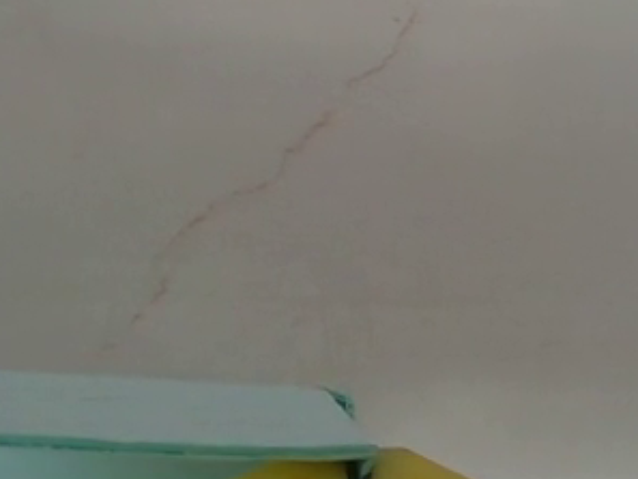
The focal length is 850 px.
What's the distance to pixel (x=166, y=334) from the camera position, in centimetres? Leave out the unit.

22.1

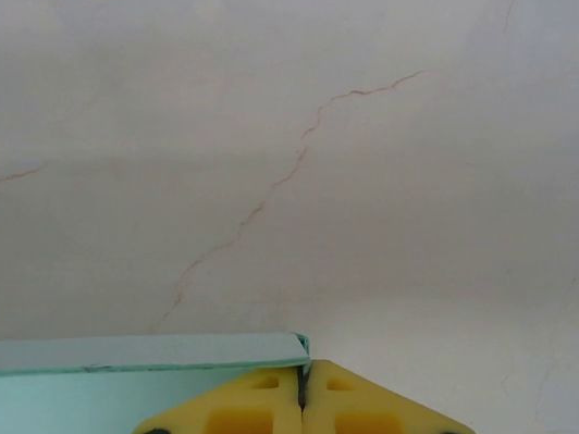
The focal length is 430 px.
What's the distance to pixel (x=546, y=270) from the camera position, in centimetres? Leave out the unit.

23.4

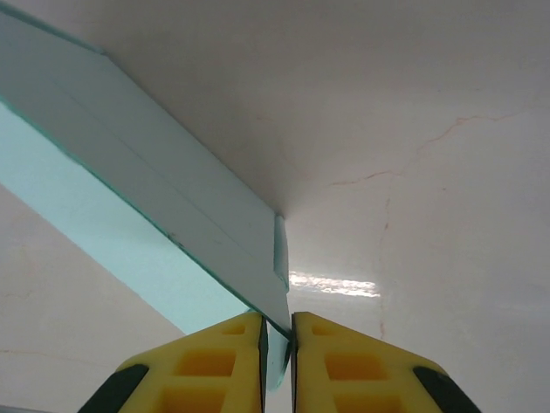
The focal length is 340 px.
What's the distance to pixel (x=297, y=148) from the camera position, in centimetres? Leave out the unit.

21.3

